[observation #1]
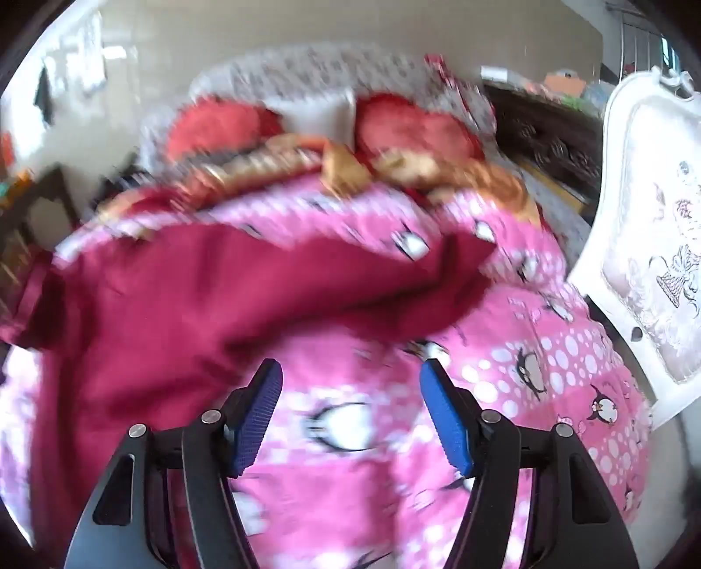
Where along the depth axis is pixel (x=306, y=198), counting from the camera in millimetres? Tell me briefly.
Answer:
Looks like 350 millimeters.
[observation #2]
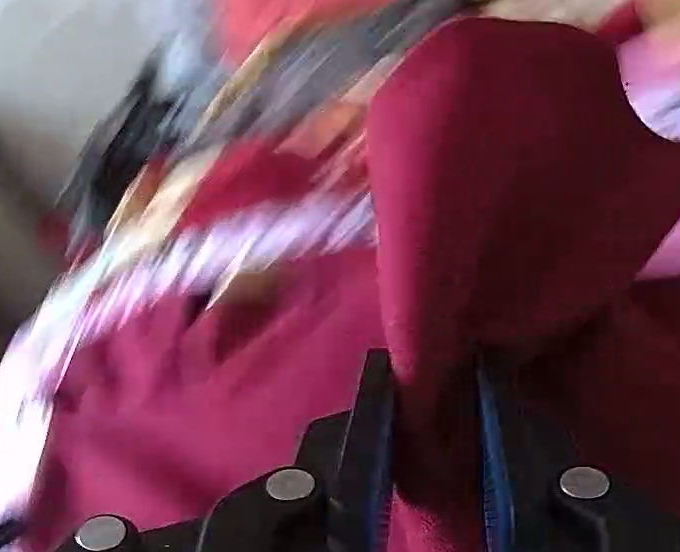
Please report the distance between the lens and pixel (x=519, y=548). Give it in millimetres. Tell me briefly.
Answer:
It's roughly 71 millimeters from the lens.
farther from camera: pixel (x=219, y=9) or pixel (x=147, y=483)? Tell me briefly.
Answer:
Pixel (x=219, y=9) is more distant.
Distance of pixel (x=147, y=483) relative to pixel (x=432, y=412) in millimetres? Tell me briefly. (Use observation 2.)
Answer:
About 269 millimeters apart.
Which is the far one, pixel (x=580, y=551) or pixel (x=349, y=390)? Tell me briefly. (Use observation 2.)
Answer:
Pixel (x=349, y=390) is deeper.
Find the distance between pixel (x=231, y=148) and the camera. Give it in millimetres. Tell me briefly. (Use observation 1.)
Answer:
572 millimeters from the camera.
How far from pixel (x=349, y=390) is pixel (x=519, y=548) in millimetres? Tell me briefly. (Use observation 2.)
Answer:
It's about 215 millimeters.
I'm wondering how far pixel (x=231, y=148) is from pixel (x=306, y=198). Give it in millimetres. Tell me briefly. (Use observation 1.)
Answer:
Looks like 412 millimeters.
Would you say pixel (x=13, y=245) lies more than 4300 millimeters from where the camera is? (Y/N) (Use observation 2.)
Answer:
N
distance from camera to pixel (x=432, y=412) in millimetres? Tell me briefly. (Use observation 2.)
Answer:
That's 109 millimeters.
